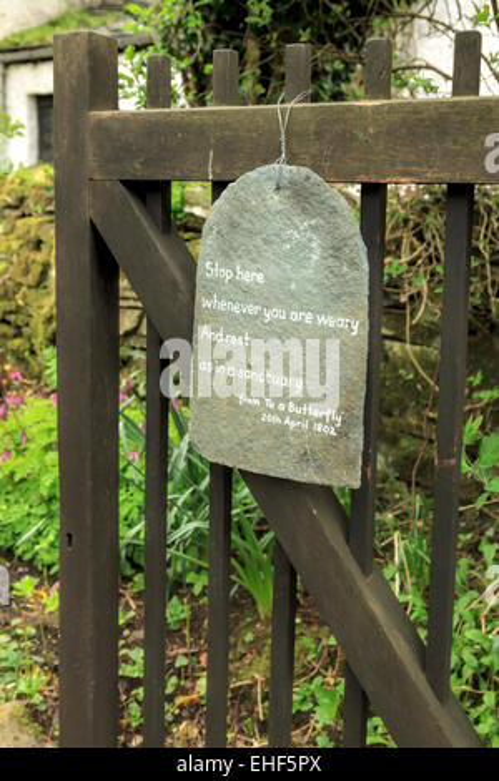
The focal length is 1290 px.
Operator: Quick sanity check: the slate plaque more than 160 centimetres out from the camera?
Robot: No
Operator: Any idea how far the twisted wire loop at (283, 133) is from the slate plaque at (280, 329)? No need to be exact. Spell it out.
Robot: Seventeen centimetres
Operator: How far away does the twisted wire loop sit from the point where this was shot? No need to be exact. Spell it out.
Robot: One hundred thirteen centimetres
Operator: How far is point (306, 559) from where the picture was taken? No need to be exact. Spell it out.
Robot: One hundred twenty-one centimetres
